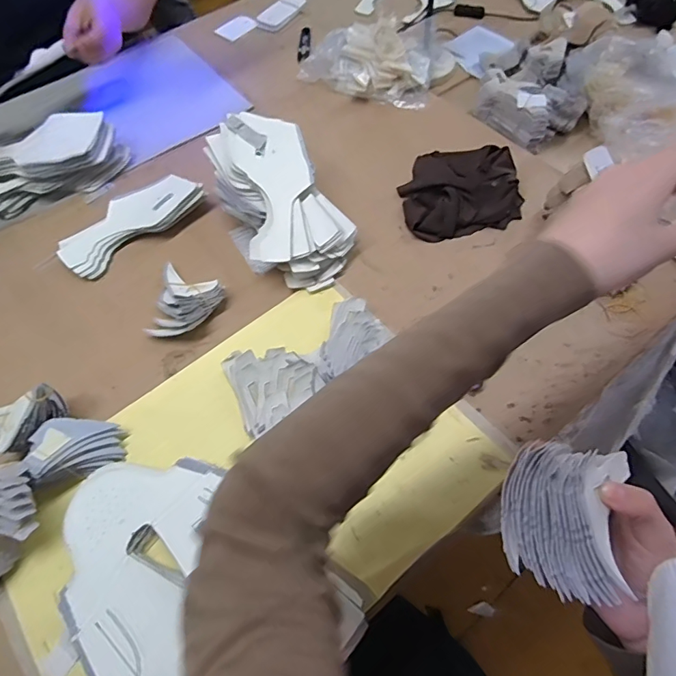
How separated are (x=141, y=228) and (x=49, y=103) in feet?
1.171

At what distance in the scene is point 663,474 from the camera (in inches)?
33.83

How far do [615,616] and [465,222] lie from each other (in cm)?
45.1

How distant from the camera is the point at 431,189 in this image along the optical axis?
0.623m

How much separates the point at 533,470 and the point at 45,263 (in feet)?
2.044

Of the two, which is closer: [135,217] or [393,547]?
[393,547]

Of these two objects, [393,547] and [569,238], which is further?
[393,547]

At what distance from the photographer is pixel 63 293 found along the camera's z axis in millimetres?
585

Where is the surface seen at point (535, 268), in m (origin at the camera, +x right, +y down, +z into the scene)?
(0.113, -0.040, 0.264)

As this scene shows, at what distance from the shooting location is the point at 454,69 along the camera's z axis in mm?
839

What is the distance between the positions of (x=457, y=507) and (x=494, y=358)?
24.6cm

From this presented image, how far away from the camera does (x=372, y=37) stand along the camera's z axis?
766 millimetres

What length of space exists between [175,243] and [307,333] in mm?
224

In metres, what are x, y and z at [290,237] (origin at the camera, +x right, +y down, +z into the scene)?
(-0.055, -0.117, 0.540)

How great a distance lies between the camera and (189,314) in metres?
0.537

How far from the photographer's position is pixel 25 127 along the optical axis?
747 mm

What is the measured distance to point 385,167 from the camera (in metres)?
0.678

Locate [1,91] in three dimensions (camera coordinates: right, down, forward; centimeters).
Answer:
(-48.7, -35.6, 67.0)

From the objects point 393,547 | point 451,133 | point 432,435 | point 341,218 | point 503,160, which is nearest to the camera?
point 393,547

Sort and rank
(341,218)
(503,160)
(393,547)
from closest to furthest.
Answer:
(393,547), (341,218), (503,160)

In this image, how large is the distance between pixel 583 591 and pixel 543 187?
51.8cm

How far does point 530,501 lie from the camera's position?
302 mm

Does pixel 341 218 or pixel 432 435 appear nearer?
pixel 432 435
